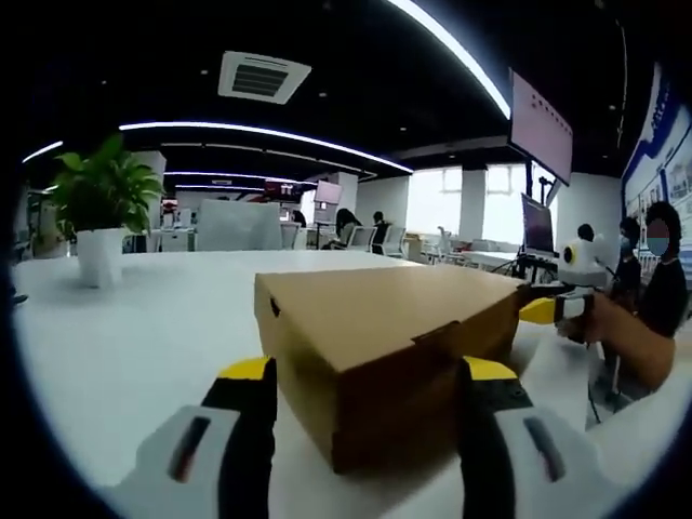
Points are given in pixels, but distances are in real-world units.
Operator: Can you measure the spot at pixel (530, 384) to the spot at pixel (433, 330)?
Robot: Approx. 0.17 meters.
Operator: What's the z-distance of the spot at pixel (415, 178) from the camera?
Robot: Approx. 5.48 meters.
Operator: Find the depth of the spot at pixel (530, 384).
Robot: Approx. 0.16 meters.
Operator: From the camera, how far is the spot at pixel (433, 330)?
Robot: Approx. 0.11 meters.
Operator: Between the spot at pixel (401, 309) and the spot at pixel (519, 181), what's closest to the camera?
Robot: The spot at pixel (401, 309).
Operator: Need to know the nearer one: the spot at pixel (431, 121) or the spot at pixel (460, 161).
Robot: The spot at pixel (431, 121).
